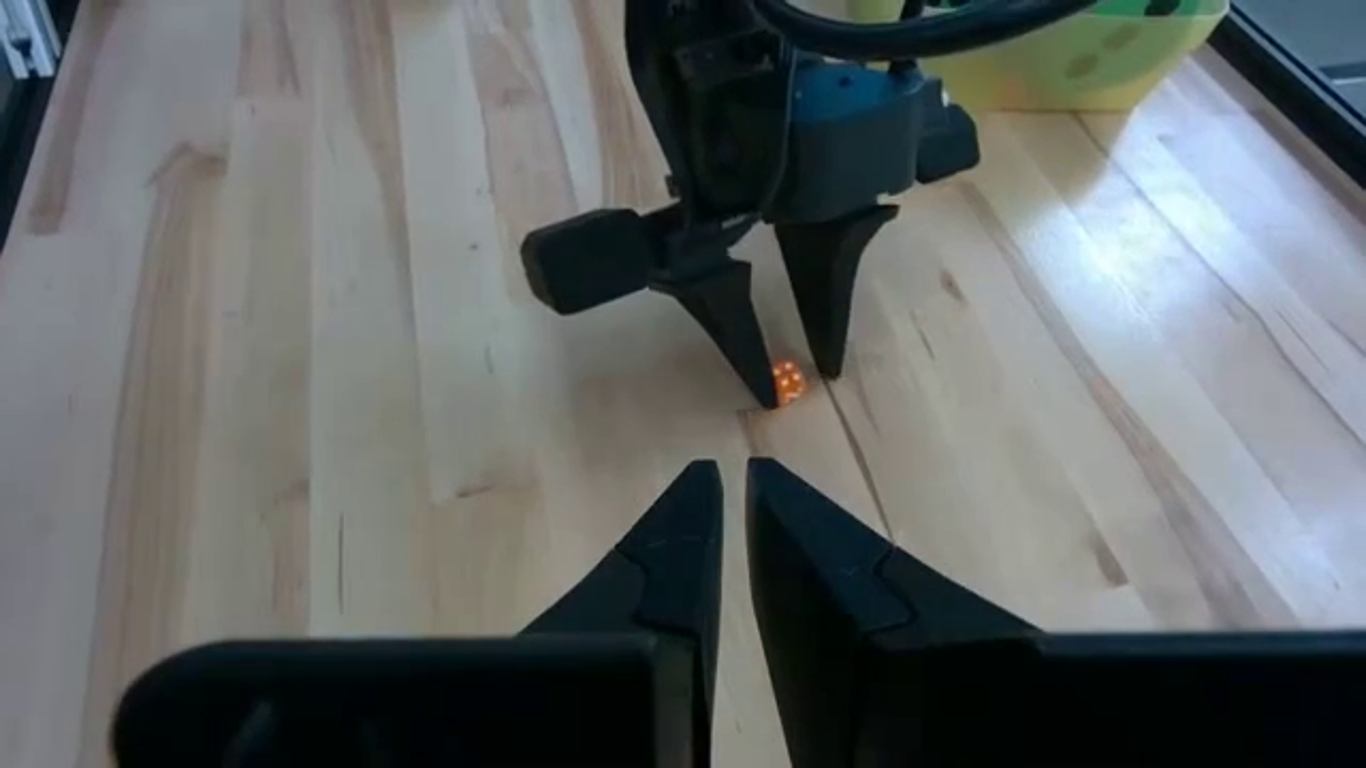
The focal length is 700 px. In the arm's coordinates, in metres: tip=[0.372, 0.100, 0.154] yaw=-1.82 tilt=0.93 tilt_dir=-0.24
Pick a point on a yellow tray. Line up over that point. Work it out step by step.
Yellow tray: at (1089, 65)
Going straight down, the gripper lands at: (713, 682)
Error right in the picture ≈ 0.218 m
Error up in the picture ≈ 0.318 m
Picture right, in the arm's axes = (cos(yaw), sin(yaw)) = (cos(-1.82), sin(-1.82)) = (-0.247, -0.969)
Picture up, in the arm's axes = (-sin(yaw), cos(yaw)) = (0.969, -0.247)
Move = error right * picture right + error up * picture up = 0.218 * (-0.247, -0.969) + 0.318 * (0.969, -0.247) = (0.254, -0.290) m
New position = tip + move = (0.372, 0.100) + (0.254, -0.290) = (0.626, -0.190) m
Distance to move = sqrt(0.254^2 + (-0.290)^2) = 0.386 m
Lined up before the move (within 0.02 m)? 0.386 >= 0.02, so no
